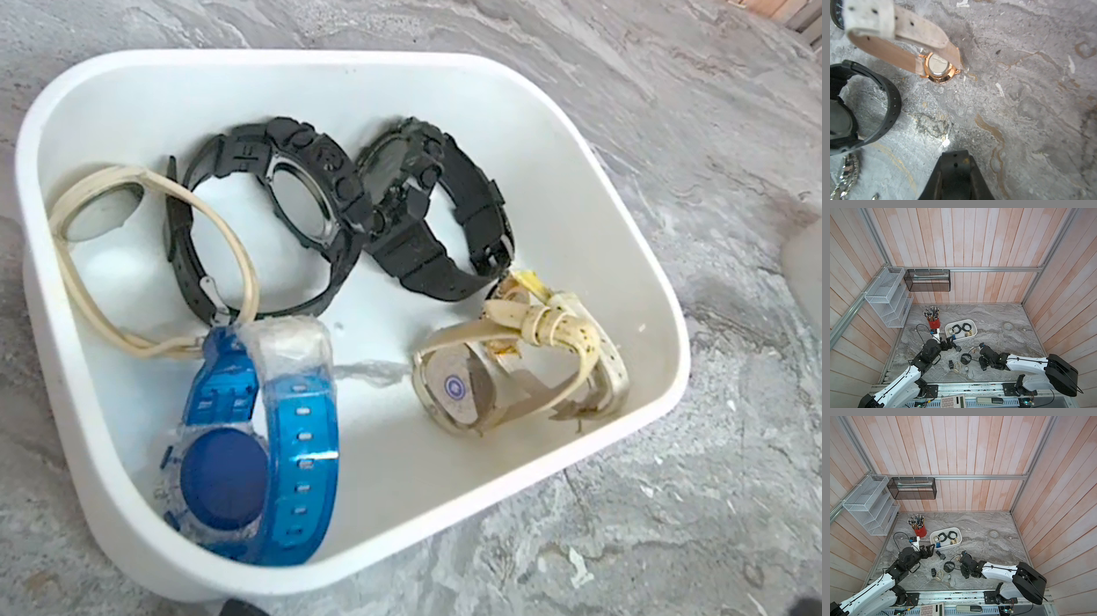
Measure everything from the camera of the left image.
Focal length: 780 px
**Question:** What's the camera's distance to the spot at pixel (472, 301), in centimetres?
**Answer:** 35.4 centimetres or so.

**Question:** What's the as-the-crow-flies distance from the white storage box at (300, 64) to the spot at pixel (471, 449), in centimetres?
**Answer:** The distance is about 15.4 centimetres.

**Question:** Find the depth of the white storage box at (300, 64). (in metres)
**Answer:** 0.281 metres or so.

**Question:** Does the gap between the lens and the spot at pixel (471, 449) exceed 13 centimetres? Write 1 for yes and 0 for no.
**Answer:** 1

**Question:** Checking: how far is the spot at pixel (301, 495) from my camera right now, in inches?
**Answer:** The depth is 8.0 inches.

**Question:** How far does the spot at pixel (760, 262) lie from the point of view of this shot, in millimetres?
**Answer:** The camera is 509 millimetres from the spot at pixel (760, 262).

